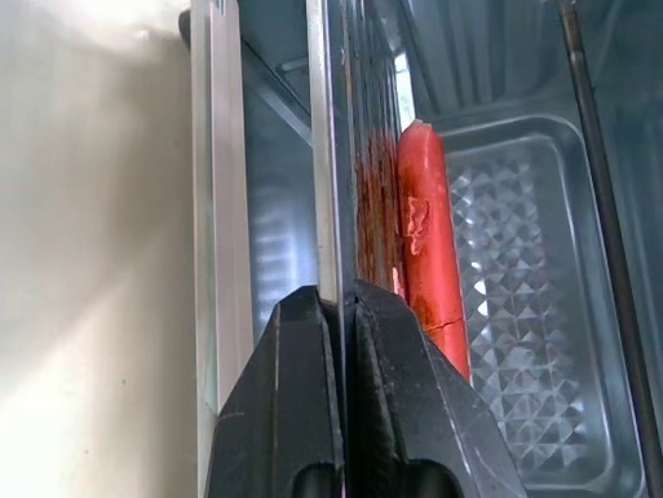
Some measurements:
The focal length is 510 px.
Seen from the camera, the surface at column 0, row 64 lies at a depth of 156mm.
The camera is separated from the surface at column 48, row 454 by 144mm.
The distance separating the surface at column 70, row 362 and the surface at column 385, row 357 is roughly 130mm.
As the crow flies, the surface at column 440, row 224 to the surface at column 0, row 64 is 149mm.
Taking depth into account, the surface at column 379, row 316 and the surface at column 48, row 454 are 125mm apart.
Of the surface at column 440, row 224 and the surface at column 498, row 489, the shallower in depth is the surface at column 498, row 489.
